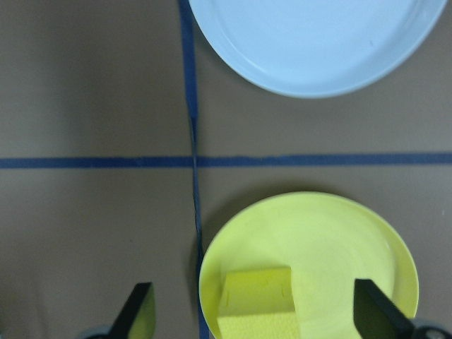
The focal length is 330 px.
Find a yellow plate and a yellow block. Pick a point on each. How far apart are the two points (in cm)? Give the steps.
Yellow plate: pixel (338, 233), depth ≈ 29.5 cm
Yellow block: pixel (258, 299), depth ≈ 27.7 cm
Difference across the image ≈ 9.1 cm
Depth difference = 29.5 − 27.7 = 1.8 cm
Straight-line distance = √(difference across the image² + depth difference²) = √(9.1² + 1.8²) = 9.3 cm
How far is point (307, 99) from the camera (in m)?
0.275
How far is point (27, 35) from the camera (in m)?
0.289
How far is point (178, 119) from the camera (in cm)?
28.9
